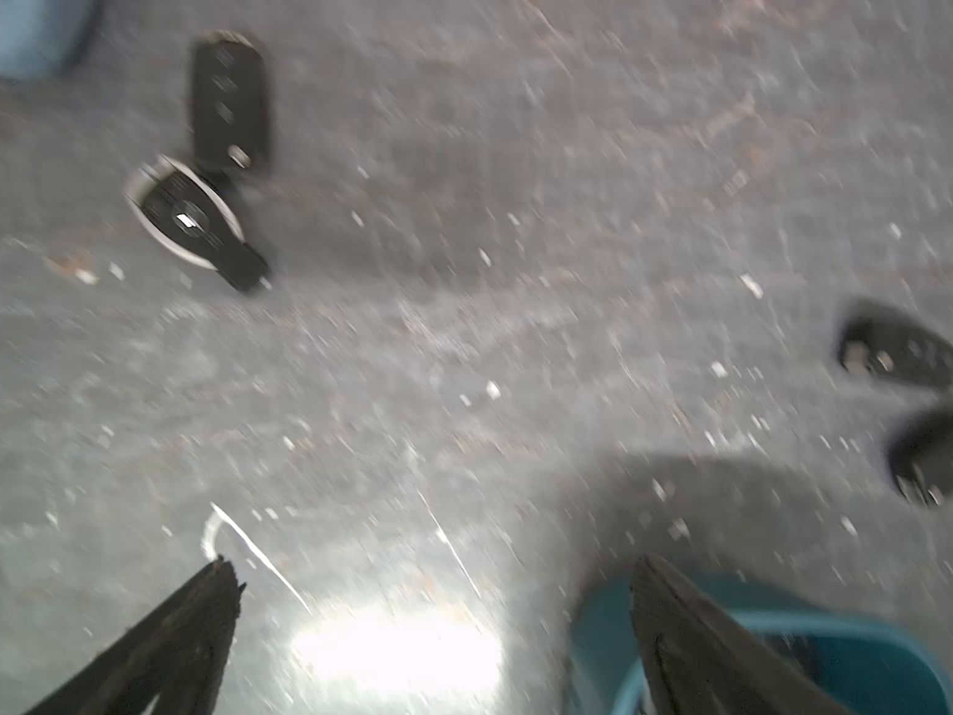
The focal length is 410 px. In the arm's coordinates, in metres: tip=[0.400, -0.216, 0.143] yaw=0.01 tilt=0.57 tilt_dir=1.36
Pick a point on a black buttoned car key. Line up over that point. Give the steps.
Black buttoned car key: pixel (893, 350)
Going straight down, the gripper lands at: (402, 476)
Error right in the picture ≈ 0.279 m
Error up in the picture ≈ 0.062 m
Picture right, in the arm's axes = (cos(yaw), sin(yaw)) = (cos(0.01), sin(0.01)) = (1.000, 0.010)
Picture up, in the arm's axes = (-sin(yaw), cos(yaw)) = (-0.010, 1.000)
Move = error right × picture right + error up × picture up = 0.279 × (1.000, 0.010) + 0.062 × (-0.010, 1.000) = (0.278, 0.065) m
Goal = tip + move = (0.400, -0.216) + (0.278, 0.065) = (0.678, -0.151) m
Distance to move = √(0.278² + 0.065²) = 0.285 m
Lined up before the move (within 0.02 m)? 0.285 ≥ 0.02, so no
